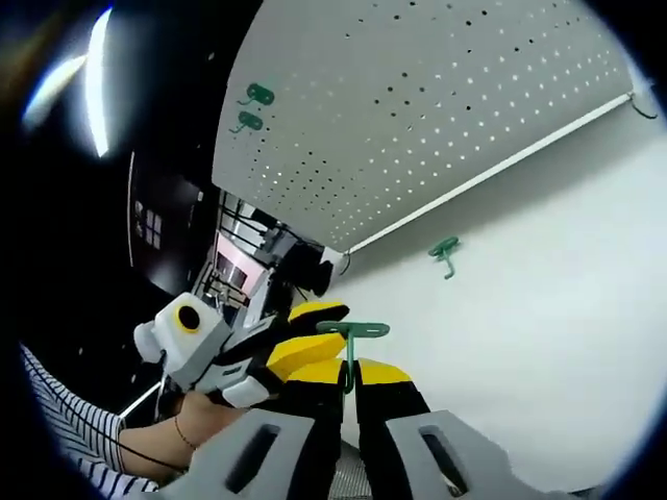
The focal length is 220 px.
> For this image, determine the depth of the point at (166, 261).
65.9 centimetres
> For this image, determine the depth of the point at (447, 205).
30.9 centimetres
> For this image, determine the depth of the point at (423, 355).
22.5 centimetres
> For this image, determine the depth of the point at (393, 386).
7.5 centimetres
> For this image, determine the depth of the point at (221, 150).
32.6 centimetres
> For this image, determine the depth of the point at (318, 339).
12.8 centimetres
